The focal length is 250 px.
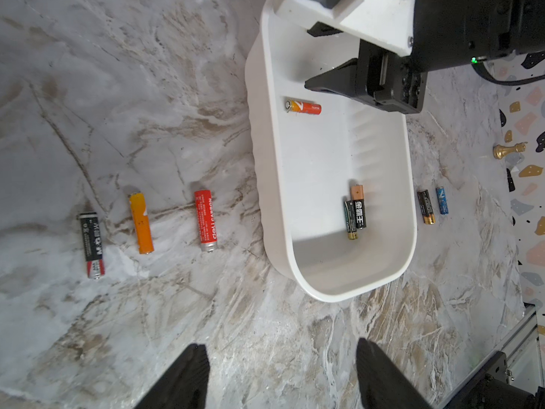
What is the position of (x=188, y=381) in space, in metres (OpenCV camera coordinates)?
(-0.025, 0.050, 0.076)

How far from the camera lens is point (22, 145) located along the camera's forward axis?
173mm

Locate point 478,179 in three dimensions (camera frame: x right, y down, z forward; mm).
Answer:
(410, -46, 484)

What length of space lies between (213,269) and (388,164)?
20.9cm

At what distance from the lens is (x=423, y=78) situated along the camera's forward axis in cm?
19.0

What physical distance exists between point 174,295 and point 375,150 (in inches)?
9.70

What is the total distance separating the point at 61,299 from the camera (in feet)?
0.57

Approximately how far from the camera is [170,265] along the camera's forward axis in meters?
0.21

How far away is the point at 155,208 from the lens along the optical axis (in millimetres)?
207

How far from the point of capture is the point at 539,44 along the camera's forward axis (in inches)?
4.93

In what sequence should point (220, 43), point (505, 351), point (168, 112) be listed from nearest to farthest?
point (168, 112) → point (220, 43) → point (505, 351)

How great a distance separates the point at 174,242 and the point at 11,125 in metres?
0.12

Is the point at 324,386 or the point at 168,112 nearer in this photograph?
the point at 168,112

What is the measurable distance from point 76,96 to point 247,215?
0.15m

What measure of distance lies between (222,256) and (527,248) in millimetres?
754

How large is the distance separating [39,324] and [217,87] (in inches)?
8.43

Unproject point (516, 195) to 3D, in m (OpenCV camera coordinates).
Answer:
(0.592, -0.019, 0.587)

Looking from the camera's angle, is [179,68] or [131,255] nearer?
[131,255]

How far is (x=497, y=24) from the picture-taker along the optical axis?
0.430 ft

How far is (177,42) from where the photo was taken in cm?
22.6

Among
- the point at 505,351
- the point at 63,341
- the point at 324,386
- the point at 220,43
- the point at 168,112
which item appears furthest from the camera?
the point at 505,351

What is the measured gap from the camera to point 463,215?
1.455 ft

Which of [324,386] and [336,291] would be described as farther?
[324,386]
